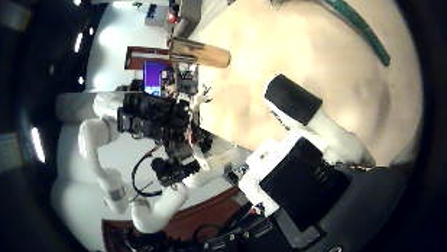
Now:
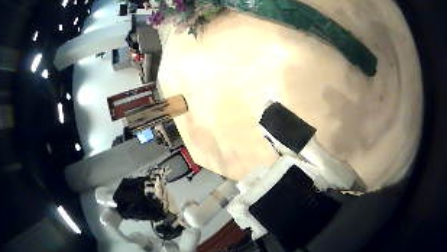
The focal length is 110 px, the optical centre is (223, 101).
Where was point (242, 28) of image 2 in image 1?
[316, 13]
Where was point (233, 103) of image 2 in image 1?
[291, 62]
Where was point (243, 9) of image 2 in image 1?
[328, 2]
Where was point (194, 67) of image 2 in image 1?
[259, 27]
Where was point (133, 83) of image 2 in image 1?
[158, 42]
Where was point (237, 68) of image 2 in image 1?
[305, 36]
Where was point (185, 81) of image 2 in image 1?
[241, 38]
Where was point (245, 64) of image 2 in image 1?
[312, 35]
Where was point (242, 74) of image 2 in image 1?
[308, 41]
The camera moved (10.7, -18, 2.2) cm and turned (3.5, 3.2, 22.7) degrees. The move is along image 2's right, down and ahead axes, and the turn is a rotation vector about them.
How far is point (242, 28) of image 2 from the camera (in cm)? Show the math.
Same point in image 1: (316, 13)
Lens distortion: too large to triangulate
Depth by eye ≈ 21.0 cm
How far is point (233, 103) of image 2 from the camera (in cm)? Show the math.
Same point in image 1: (291, 62)
Lens distortion: too large to triangulate
Depth by eye ≈ 29.8 cm
